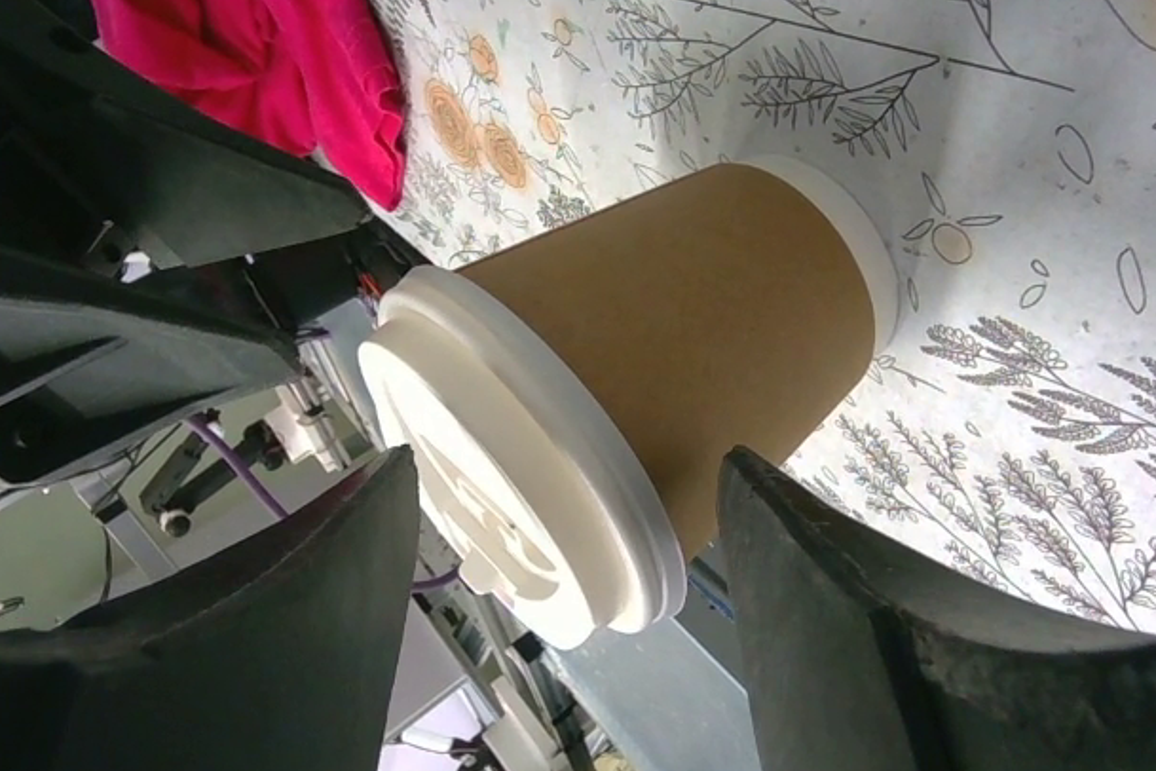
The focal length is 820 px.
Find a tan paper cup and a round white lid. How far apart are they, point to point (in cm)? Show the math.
Tan paper cup: at (661, 335), depth ≈ 15.1 cm
Round white lid: at (538, 500), depth ≈ 13.6 cm
Gap across the image ≈ 3.5 cm
Depth gap = 15.1 − 13.6 = 1.5 cm
Total distance = √(gap across the image² + depth gap²) = √(3.5² + 1.5²) = 3.8 cm
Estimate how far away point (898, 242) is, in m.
0.180
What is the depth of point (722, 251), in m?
0.166
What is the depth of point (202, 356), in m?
0.175
